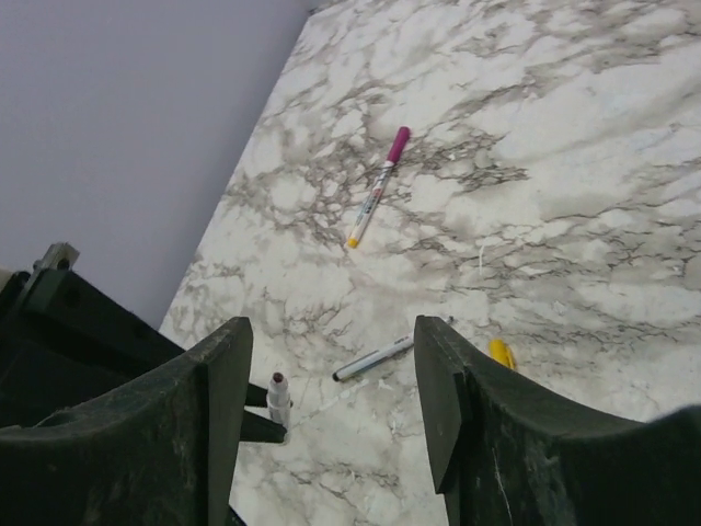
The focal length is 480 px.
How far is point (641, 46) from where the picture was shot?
361mm

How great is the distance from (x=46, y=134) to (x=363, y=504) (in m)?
0.64

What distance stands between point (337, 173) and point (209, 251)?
276 millimetres

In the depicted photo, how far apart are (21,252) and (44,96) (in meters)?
0.22

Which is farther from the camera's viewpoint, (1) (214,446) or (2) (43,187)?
(2) (43,187)

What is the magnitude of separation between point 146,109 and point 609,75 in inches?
25.53

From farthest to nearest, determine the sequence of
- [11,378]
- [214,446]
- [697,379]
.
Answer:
1. [697,379]
2. [11,378]
3. [214,446]

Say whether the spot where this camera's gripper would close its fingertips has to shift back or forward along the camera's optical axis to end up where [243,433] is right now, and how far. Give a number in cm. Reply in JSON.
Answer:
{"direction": "forward", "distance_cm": 7.1}

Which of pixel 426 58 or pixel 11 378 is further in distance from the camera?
pixel 426 58

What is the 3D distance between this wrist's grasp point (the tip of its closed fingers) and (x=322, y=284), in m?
0.37

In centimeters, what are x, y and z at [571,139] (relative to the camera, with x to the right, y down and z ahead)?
(17.4, -9.7, 37.1)

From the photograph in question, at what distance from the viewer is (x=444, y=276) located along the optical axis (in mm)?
405

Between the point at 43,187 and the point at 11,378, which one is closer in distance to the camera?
the point at 11,378

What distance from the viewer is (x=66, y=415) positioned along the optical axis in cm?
7.2

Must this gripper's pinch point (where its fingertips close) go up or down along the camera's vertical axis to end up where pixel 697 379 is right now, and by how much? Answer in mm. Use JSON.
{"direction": "down", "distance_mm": 44}

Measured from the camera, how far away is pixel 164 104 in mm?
760

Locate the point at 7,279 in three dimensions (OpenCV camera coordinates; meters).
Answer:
(-0.144, 0.007, 0.199)

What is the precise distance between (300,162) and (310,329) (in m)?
0.26

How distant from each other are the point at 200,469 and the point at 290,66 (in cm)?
81.5

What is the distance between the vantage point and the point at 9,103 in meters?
0.63

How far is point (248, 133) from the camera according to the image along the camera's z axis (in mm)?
855

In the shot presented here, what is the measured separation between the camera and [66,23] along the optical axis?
0.66 meters

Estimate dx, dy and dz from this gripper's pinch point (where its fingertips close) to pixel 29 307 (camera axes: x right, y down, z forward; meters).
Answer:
(-0.123, -0.002, 0.040)

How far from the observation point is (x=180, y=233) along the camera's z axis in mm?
799

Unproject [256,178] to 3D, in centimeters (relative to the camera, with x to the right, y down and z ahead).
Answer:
(-14.3, -13.0, 73.1)

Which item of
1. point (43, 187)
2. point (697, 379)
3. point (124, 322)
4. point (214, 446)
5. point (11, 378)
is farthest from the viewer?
point (43, 187)

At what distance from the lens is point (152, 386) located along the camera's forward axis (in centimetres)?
8.9
